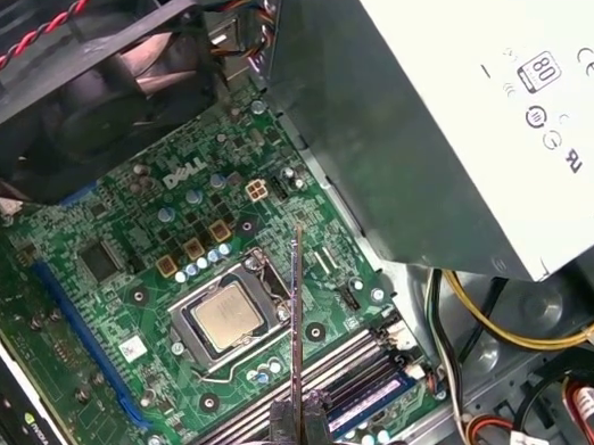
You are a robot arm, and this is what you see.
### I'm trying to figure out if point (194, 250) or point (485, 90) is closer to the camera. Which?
point (485, 90)

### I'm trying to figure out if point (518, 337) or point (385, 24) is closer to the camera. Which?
point (385, 24)

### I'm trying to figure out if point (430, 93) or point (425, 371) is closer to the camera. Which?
point (430, 93)

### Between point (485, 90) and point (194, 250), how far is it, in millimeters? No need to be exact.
176

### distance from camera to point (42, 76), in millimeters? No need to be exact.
117

